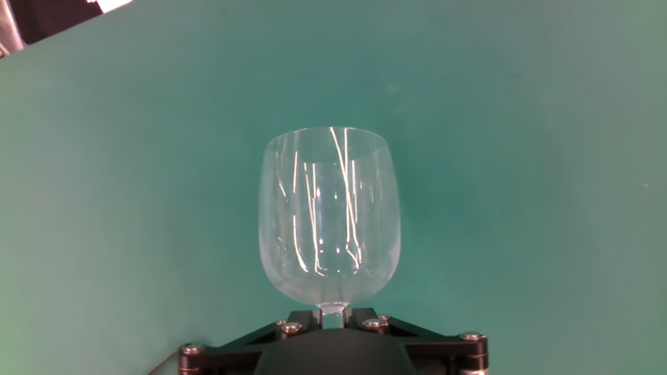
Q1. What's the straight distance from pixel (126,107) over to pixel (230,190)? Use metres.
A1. 0.117 m

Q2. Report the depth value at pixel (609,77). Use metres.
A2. 0.380 m

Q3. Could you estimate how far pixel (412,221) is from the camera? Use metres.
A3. 0.395 m

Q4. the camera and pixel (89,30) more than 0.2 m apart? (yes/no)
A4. yes

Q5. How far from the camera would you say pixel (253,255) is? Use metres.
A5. 0.407 m

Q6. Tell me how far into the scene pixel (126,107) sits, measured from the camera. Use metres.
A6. 0.414 m

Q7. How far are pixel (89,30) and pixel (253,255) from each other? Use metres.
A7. 0.245 m

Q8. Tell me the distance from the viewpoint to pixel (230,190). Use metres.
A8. 0.408 m

